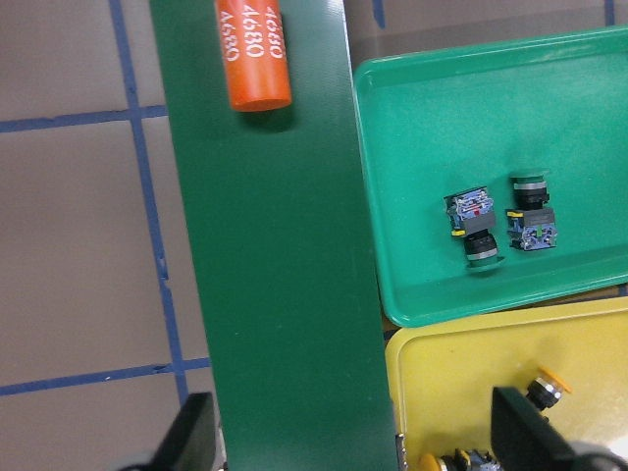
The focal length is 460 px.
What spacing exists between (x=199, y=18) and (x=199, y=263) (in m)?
0.191

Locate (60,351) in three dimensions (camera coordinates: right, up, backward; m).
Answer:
(-0.246, -0.111, -0.439)

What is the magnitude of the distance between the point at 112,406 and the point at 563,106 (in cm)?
54.5

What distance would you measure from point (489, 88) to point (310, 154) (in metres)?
0.210

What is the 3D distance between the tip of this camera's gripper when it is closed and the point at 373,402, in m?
0.261

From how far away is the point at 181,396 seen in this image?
456 mm

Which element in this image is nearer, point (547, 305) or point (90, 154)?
point (90, 154)

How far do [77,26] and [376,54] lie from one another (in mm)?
276

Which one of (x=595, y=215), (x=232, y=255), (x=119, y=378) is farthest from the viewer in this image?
(x=595, y=215)

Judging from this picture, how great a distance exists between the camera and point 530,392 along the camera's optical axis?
477 millimetres

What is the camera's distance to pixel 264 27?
32.4 centimetres

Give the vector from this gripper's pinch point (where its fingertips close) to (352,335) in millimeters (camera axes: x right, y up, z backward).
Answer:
(20, -27, -233)

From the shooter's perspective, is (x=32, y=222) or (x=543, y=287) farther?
(x=543, y=287)

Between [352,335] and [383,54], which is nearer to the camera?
[352,335]

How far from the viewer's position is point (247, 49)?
323 mm

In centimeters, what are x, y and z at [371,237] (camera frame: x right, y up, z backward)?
(4.8, -0.1, -38.6)

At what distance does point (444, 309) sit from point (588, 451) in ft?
0.848

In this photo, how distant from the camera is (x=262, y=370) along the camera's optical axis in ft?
1.272

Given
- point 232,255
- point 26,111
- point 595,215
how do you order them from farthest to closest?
point 595,215 → point 26,111 → point 232,255

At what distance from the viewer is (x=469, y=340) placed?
0.481m

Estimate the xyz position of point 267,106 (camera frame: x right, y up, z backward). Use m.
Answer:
(-0.036, 0.100, -0.347)

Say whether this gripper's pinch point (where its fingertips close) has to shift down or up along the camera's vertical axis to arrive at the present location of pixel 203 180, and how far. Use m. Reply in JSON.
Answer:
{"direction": "up", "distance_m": 0.103}

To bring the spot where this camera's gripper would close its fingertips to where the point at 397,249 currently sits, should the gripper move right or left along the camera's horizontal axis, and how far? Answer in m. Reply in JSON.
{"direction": "right", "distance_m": 0.071}

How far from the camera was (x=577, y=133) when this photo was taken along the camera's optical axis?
0.467 metres

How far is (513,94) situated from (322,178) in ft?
0.750

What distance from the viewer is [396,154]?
0.450 metres

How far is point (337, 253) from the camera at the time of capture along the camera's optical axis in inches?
15.13
